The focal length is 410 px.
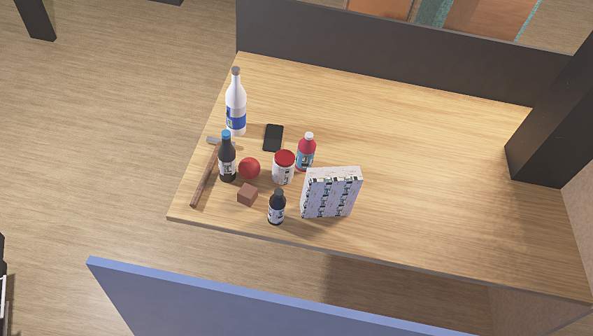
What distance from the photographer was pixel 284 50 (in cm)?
190.0

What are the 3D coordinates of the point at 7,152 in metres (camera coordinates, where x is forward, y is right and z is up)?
(2.214, -1.572, 0.082)

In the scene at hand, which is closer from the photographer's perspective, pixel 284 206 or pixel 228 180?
pixel 284 206

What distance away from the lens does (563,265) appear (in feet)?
4.590

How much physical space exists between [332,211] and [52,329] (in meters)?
1.289

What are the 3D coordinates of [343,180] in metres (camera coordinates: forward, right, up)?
(1.258, 0.144, -0.038)

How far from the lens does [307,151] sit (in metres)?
1.436

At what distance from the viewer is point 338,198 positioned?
133.4 centimetres

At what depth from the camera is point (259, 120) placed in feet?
5.479

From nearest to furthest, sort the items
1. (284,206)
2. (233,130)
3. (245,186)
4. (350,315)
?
(350,315)
(284,206)
(245,186)
(233,130)

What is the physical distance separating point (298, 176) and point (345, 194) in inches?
9.97

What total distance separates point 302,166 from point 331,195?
0.231 meters

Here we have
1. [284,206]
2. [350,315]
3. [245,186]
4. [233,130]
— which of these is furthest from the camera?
[233,130]

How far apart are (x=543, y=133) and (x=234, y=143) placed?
112.2 cm

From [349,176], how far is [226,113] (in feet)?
1.801

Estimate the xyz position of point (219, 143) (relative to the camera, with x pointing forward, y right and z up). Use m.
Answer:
(1.537, -0.292, 0.091)

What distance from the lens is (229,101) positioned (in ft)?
4.814

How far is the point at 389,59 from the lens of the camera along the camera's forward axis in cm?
184.3

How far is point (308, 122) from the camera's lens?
5.563ft

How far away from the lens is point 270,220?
1.358 meters

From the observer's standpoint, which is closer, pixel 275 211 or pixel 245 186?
pixel 275 211

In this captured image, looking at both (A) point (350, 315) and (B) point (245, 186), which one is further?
(B) point (245, 186)

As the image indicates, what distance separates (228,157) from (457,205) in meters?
0.858
